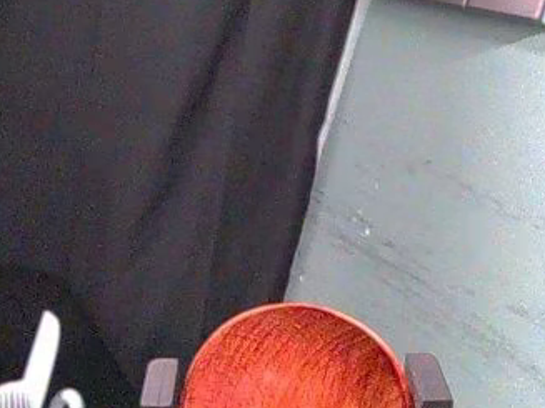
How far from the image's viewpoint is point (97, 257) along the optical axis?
2.971 ft

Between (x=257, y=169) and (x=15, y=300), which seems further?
(x=257, y=169)

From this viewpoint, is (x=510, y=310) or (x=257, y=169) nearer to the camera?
(x=510, y=310)

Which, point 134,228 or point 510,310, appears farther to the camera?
point 134,228

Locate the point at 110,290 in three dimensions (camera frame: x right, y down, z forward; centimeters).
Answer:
(-22.9, 12.1, 93.6)

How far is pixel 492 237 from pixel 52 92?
0.536 metres

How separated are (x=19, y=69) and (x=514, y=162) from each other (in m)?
0.568

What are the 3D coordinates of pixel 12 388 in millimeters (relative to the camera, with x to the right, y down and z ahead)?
(-106, 75, 270)

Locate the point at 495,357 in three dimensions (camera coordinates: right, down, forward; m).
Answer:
(0.236, 0.161, 0.722)

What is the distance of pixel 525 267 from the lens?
69.6 centimetres

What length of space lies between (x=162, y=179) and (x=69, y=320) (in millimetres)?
218

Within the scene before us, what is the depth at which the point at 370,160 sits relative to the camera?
0.860m

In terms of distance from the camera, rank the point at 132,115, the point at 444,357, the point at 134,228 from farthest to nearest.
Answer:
the point at 134,228, the point at 132,115, the point at 444,357

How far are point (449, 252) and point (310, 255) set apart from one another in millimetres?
233

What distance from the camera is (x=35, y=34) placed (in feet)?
2.432

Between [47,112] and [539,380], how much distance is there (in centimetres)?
62.3

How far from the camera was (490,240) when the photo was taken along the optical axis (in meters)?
0.726

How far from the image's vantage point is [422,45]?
795 mm

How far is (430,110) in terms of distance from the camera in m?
0.785

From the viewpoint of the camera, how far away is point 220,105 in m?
0.871

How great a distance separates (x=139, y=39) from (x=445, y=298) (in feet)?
1.572

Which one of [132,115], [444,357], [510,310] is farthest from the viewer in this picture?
[132,115]

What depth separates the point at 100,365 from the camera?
744mm
